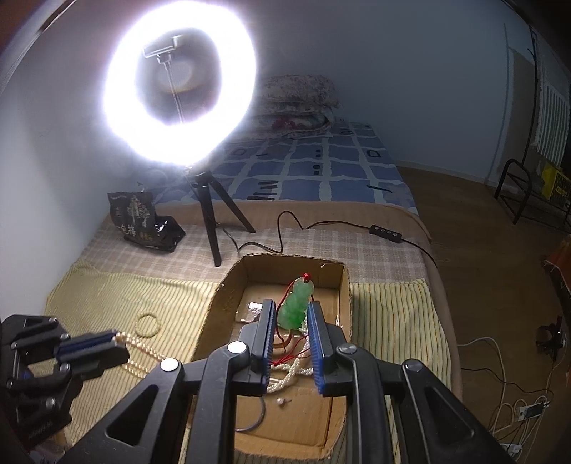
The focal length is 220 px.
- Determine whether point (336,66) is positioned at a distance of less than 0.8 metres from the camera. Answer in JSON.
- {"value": false}
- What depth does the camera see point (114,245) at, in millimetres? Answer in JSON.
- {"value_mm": 496}
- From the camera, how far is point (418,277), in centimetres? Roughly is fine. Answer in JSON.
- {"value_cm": 34}
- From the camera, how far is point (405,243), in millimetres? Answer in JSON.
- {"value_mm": 408}
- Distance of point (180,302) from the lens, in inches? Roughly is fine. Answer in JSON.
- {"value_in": 14}
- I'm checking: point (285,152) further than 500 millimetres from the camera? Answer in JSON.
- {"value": true}
